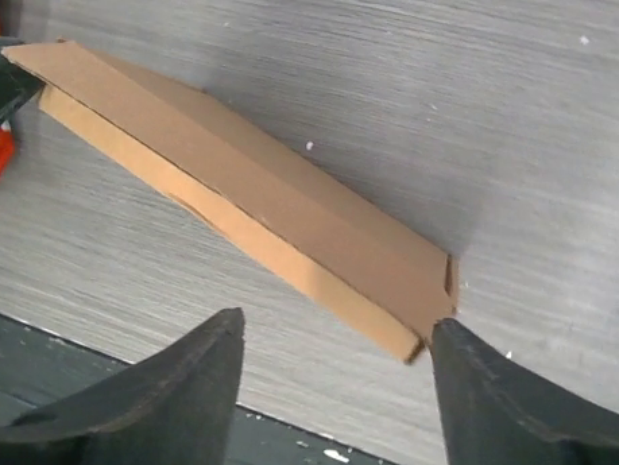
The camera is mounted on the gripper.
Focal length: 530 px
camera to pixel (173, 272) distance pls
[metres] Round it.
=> about 0.38 metres
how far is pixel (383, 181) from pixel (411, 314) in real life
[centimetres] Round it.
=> about 15 centimetres
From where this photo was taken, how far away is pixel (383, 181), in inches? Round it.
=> about 13 inches
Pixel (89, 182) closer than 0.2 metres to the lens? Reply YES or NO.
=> NO
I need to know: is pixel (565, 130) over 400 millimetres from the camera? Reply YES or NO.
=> NO
